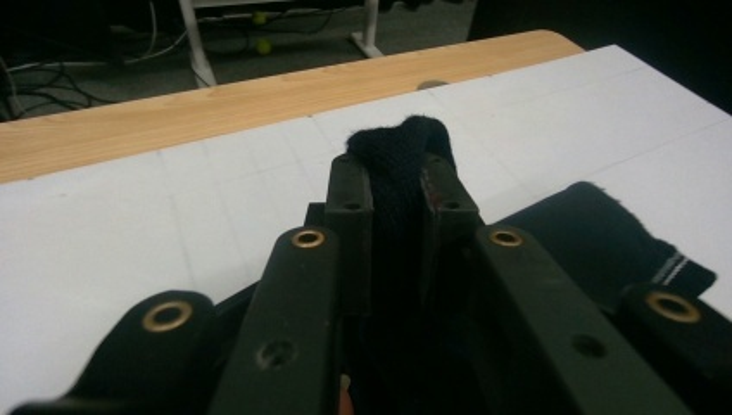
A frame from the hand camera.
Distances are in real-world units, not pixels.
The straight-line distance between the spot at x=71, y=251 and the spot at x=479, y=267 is 24.3 centimetres.
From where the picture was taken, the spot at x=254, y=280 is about 21.8 centimetres away.
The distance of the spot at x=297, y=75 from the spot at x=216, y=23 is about 169.6 centimetres.
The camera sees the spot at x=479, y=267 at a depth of 7.4 centimetres.
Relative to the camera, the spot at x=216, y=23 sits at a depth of 177.9 centimetres.
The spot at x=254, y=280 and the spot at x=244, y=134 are 13.4 centimetres apart.
